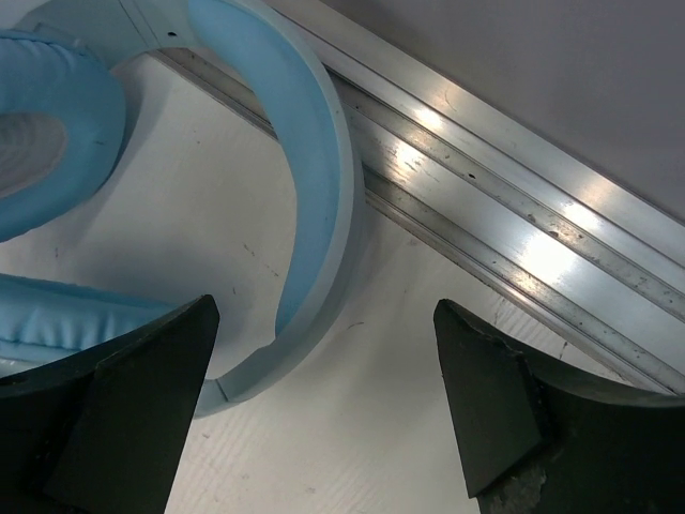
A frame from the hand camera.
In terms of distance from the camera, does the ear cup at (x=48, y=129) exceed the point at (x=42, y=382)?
yes
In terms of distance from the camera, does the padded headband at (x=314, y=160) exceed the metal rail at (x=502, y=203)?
no
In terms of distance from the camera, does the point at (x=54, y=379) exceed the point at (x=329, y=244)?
no
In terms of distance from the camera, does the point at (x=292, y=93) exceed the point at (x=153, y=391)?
yes
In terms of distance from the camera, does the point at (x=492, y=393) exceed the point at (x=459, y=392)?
no
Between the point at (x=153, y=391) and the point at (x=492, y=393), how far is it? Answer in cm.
8.3 centimetres
